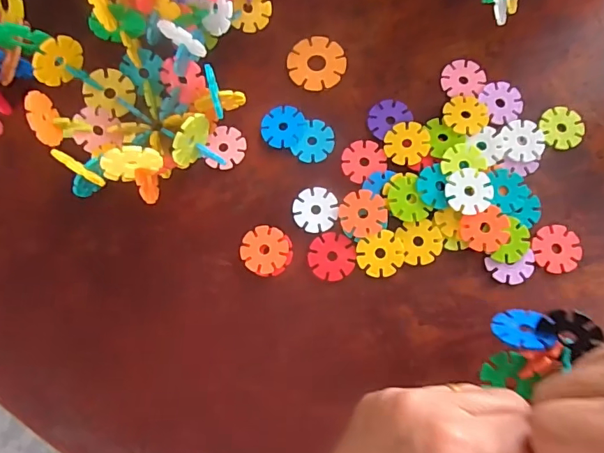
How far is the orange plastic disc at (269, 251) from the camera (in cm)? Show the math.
Opposite edges: (238, 250), (292, 250)
True span ≈ 3.6 cm
Apparent span = 292 − 238 = 54 px
Focal length ≈ 460 px
Depth = focal length × true span ÷ apparent span = 460 × 3.6 ÷ 54 = 30.7 cm
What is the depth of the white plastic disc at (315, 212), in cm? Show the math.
Opposite edges: (291, 209), (338, 209)
True span ≈ 3.3 cm
Apparent span = 338 − 291 = 47 px
Depth = focal length × true span ÷ apparent span = 460 × 3.3 ÷ 47 = 32.3 cm
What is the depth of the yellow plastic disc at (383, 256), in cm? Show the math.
Opposite edges: (355, 250), (404, 250)
True span ≈ 3.3 cm
Apparent span = 404 − 355 = 49 px
Depth = focal length × true span ÷ apparent span = 460 × 3.3 ÷ 49 = 31.0 cm
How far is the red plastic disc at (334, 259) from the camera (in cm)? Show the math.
Opposite edges: (331, 232), (331, 282)
True span ≈ 3.4 cm
Apparent span = 282 − 232 = 50 px
Depth = focal length × true span ÷ apparent span = 460 × 3.4 ÷ 50 = 31.3 cm
